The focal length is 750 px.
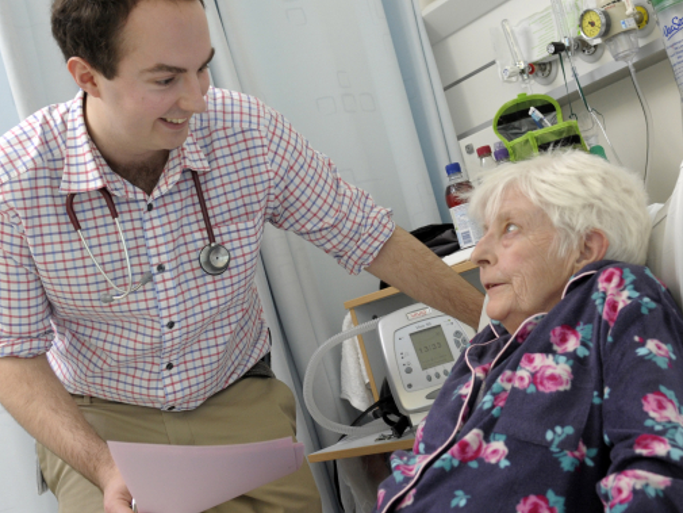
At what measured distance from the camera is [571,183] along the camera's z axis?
1138 millimetres

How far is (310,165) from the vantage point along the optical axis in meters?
1.53

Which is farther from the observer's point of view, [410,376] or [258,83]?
[258,83]

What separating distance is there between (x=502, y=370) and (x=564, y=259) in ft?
0.64

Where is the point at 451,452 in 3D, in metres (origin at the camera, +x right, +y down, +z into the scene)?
(0.15, 0.26, 1.01)

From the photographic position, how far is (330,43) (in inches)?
96.8

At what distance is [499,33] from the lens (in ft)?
7.42

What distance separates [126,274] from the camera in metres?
1.41

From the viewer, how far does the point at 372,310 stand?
1.97m

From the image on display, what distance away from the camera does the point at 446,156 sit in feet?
8.06

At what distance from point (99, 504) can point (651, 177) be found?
1.56 m

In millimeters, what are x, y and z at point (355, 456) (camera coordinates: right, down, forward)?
(34, 495, 1863)

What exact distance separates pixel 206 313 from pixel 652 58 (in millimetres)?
1291

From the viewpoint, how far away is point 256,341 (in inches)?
63.6

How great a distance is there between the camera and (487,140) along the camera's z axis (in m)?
2.41

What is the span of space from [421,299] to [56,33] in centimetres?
85

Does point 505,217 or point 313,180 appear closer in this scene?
point 505,217

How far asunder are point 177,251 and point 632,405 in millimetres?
871

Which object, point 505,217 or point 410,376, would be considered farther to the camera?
point 410,376

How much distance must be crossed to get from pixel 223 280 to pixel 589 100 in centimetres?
127

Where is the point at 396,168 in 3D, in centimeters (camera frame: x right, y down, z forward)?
(18, -29, 246)

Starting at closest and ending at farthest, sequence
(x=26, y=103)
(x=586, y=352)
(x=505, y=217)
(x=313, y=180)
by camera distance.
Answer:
(x=586, y=352) < (x=505, y=217) < (x=313, y=180) < (x=26, y=103)

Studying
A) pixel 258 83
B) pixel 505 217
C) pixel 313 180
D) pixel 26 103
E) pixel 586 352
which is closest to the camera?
pixel 586 352
